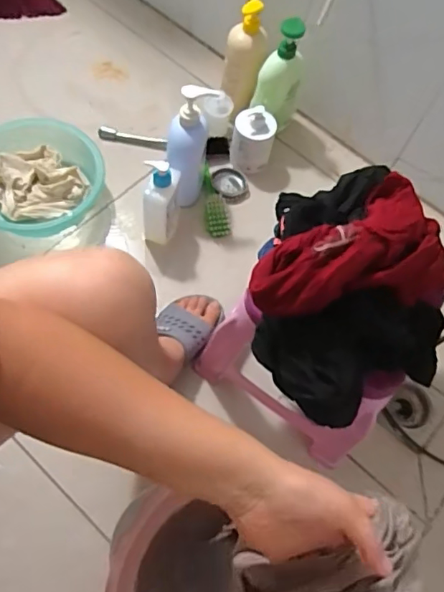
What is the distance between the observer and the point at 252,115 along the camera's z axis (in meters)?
1.039

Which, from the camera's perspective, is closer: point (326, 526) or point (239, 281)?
point (326, 526)

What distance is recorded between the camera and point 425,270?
57.1 centimetres

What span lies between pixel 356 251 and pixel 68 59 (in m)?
1.051

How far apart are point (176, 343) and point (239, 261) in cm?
23.2

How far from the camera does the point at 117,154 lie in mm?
1150

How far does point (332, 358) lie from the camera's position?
1.809 feet

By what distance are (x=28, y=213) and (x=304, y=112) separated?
2.157ft

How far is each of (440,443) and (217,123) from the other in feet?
2.545

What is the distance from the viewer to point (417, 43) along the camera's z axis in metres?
0.987

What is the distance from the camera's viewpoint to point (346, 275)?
0.530m

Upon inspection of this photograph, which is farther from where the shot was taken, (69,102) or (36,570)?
(69,102)

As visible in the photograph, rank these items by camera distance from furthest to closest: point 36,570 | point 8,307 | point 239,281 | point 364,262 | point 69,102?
point 69,102, point 239,281, point 36,570, point 364,262, point 8,307

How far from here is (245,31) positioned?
1.021 metres

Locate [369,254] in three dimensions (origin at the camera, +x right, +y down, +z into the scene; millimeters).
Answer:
(148, -43, 529)

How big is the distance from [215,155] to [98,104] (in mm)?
302

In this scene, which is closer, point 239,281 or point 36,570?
point 36,570

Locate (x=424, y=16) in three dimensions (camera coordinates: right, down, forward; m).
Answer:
(0.369, -0.513, 0.937)

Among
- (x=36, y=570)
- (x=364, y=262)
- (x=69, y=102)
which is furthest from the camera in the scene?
(x=69, y=102)

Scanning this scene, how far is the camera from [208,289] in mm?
1016

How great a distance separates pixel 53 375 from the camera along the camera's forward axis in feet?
1.184

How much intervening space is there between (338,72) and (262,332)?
0.729 metres

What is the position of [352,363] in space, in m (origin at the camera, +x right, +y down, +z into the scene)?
(0.131, 0.067, 0.532)
